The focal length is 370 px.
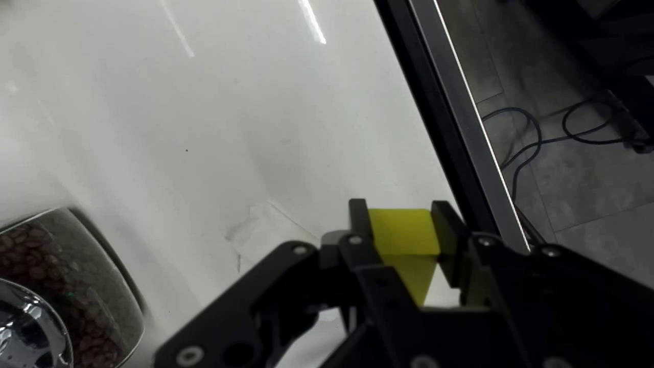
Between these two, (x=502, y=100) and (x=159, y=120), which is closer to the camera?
(x=159, y=120)

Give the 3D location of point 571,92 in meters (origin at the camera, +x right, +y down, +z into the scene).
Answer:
(0.647, -0.249, 1.001)

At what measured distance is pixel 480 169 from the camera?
0.316 m

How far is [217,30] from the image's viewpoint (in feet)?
0.887

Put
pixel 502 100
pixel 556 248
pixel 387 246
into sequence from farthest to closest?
pixel 502 100
pixel 387 246
pixel 556 248

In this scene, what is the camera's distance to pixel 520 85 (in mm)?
1016

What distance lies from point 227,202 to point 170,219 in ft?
0.190

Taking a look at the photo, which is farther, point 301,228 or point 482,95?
point 482,95

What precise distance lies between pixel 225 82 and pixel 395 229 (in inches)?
7.40

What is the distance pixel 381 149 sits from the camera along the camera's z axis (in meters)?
0.276

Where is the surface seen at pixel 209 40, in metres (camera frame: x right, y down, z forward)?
(-0.088, -0.106, 0.273)

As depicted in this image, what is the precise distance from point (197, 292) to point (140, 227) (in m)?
0.078

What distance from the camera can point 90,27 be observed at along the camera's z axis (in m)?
0.286

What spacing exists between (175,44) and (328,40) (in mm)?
115

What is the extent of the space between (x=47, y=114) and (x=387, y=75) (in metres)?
0.285

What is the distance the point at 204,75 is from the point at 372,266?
0.762 feet

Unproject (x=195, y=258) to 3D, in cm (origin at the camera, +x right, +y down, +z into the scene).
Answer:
(-12.0, 6.5, 33.6)

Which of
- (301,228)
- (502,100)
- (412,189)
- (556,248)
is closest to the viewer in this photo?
(556,248)

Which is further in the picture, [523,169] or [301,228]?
[523,169]

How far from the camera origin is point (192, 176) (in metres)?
0.311

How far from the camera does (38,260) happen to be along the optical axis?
0.310 meters

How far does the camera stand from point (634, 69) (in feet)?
2.763

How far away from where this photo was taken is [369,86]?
263 millimetres
